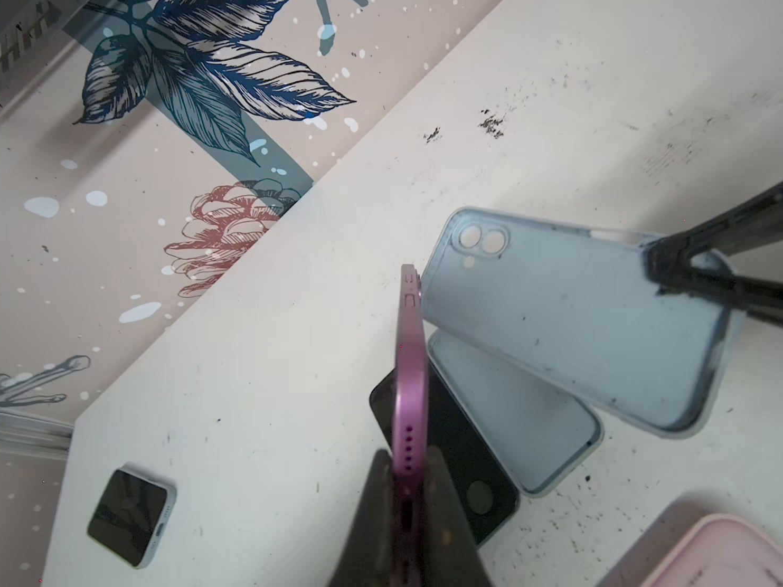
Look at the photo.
Q: How wide is the pale blue case at (x=553, y=300), so I know how far to open the claw?
Options: 4.4 in | 8.9 in | 6.3 in | 3.1 in
A: 3.1 in
Q: Hey, which is nearer the camera, the purple phone at (x=412, y=359) or the black phone at (x=489, y=495)?
Options: the purple phone | the black phone
A: the purple phone
Q: Please compute the straight-line distance between the pale blue case at (x=553, y=300) and the purple phone at (x=412, y=359).
Options: 4.7 in | 7.3 in | 1.9 in | 3.0 in
A: 4.7 in
